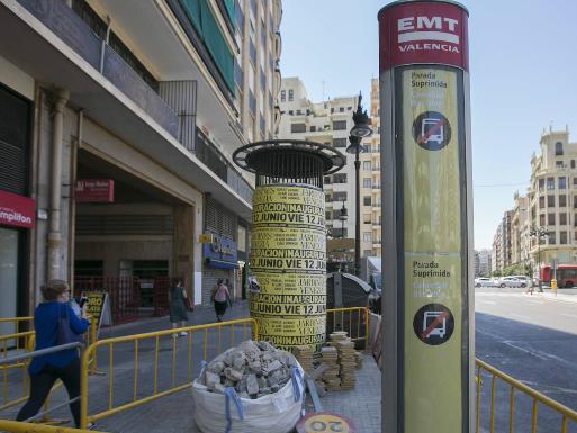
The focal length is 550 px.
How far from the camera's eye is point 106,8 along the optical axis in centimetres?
1546

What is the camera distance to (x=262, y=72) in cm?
4088

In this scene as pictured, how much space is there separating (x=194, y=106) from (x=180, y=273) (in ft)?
23.6

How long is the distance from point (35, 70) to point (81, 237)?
1347 centimetres

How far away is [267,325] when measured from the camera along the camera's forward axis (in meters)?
8.39

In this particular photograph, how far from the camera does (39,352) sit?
192 inches

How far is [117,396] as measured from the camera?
7.39 metres

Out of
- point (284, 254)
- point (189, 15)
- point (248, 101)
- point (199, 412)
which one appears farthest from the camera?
point (248, 101)

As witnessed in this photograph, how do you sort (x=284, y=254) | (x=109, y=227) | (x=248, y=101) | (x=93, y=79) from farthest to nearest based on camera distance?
(x=248, y=101) → (x=109, y=227) → (x=93, y=79) → (x=284, y=254)

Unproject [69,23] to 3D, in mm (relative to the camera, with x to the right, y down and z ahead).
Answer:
(-4337, -3826, 10722)

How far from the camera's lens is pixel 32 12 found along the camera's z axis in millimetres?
9321

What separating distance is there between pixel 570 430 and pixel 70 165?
1125 cm

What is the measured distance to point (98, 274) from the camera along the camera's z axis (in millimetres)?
23437

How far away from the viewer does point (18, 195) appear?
1097cm

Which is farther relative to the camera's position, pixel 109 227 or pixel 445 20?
pixel 109 227

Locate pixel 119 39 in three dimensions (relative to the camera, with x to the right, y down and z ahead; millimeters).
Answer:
(-5182, -5424, 16683)

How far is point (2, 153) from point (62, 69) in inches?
81.2

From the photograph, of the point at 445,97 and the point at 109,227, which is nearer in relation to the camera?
the point at 445,97

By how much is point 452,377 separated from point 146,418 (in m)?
4.10

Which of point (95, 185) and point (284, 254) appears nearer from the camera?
point (284, 254)

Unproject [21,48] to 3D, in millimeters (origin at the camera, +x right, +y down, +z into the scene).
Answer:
(-4943, -3108, 10038)

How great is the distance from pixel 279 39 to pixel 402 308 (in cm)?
4728

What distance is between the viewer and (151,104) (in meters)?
15.3
